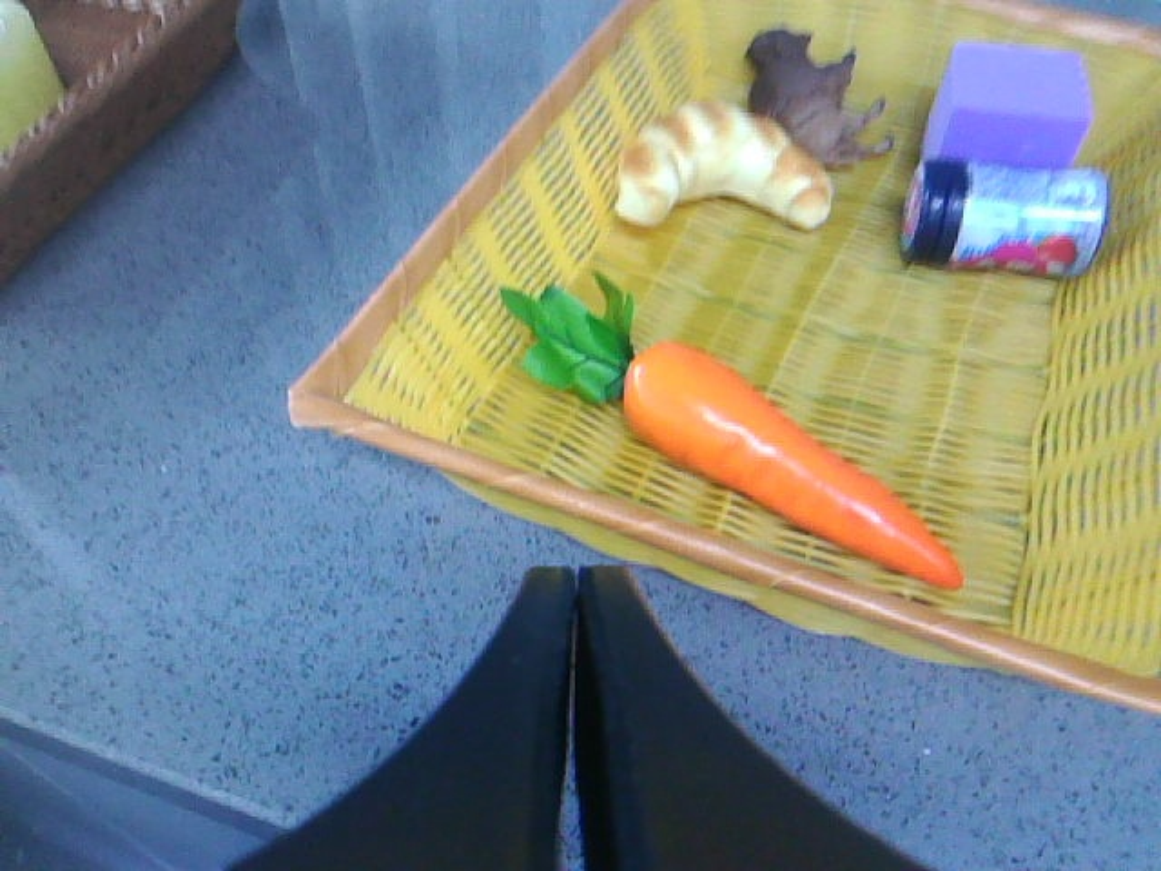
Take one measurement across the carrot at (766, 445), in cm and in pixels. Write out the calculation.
True size ≈ 19.3 cm
Opposite edges: (505, 288), (954, 559)
Size in pixels = √((954 - 505)² + (559 - 288)²) = 524 px
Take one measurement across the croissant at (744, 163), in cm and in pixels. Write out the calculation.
True size ≈ 10.2 cm
Opposite edges: (621, 162), (821, 164)
Size in pixels = √((821 - 621)² + (164 - 162)²) = 200 px
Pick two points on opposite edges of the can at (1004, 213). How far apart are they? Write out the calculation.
True size ≈ 4.5 cm
Opposite edges: (1001, 266), (1007, 165)
Size in pixels = √((1007 - 1001)² + (266 - 165)²) = 101 px
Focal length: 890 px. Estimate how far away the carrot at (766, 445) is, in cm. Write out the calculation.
Distance from the camera = focal length × true size / size in pixels = 890 × 19.3 / 524 = 32.8 cm
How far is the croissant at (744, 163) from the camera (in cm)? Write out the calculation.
Distance from the camera = focal length × true size / size in pixels = 890 × 10.2 / 200 = 45.4 cm
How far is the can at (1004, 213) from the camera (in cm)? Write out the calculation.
Distance from the camera = focal length × true size / size in pixels = 890 × 4.5 / 101 = 39.7 cm
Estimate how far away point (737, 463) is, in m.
0.328
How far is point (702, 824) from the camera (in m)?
0.062
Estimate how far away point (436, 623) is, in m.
0.326
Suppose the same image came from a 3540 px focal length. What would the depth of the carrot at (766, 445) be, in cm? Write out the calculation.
Distance from the camera = focal length × true size / size in pixels = 3540 × 19.3 / 524 = 130.4 cm
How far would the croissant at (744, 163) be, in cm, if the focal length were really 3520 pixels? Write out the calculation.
Distance from the camera = focal length × true size / size in pixels = 3520 × 10.2 / 200 = 179.5 cm
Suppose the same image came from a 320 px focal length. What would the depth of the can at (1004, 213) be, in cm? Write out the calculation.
Distance from the camera = focal length × true size / size in pixels = 320 × 4.5 / 101 = 14.3 cm
